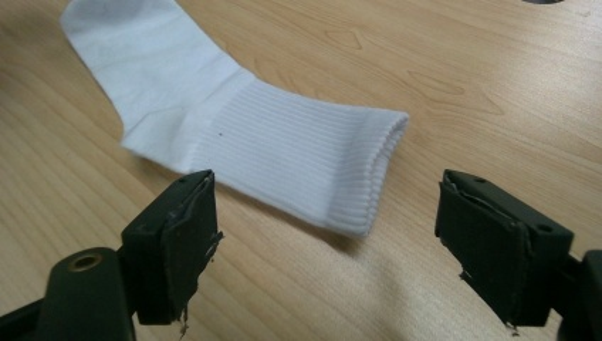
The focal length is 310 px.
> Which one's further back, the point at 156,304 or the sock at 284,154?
The sock at 284,154
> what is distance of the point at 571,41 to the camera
~20.5 cm
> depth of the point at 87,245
~16.4 cm
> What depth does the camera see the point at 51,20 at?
~26.2 cm
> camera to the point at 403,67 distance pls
~20.5 cm
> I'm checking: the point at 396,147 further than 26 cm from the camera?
No
